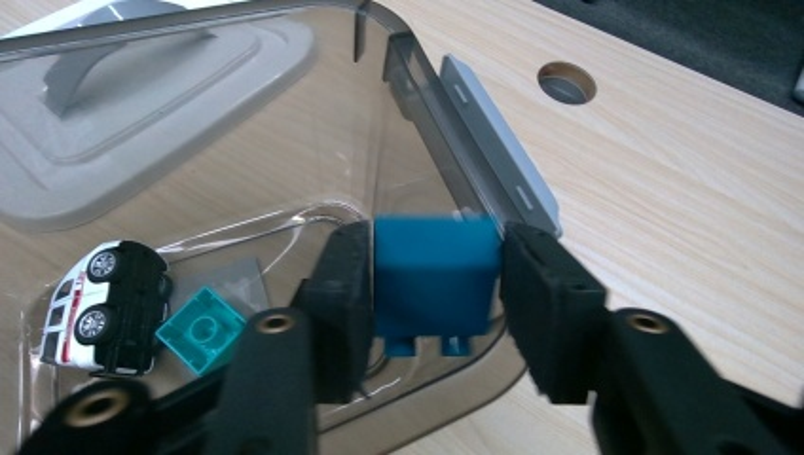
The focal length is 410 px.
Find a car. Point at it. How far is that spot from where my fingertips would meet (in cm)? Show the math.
Where the fingertips would meet: at (434, 251), depth ~ 11.2 cm
Car: at (110, 300), depth ~ 18.5 cm
Ahead = object depth - fingertip depth = 18.5 - 11.2 = 7.3 cm
Right of the fingertips ~ -14.0 cm
Down from the fingertips ~ 2.7 cm
Straight-line distance = sqrt(ahead**2 + right**2 + down**2) = sqrt(7.3**2 + (-14.0)**2 + 2.7**2) = 16.0 cm
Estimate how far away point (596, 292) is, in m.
0.069
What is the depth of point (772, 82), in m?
1.346
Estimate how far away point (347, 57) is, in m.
0.180
